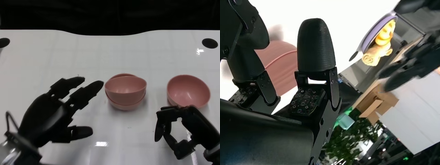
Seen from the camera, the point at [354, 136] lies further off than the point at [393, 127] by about 6.4 ft.
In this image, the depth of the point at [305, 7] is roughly 1.1 ft.
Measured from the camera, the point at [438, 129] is 6.8 ft away.
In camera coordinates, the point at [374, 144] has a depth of 15.0 ft.
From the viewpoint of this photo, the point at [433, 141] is 7.0 ft away.
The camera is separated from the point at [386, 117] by 7.9 ft.
